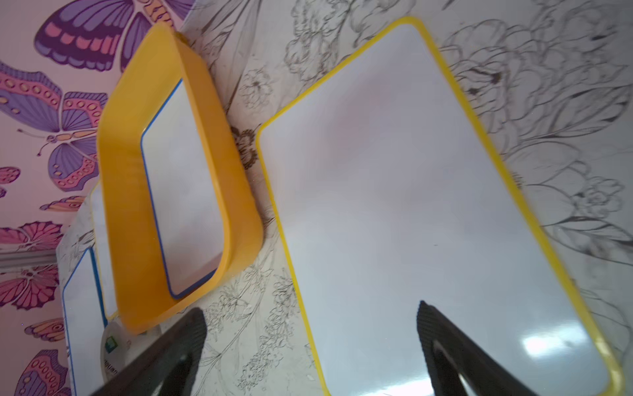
camera to point (535, 182) longer than camera to point (70, 288)?
=> No.
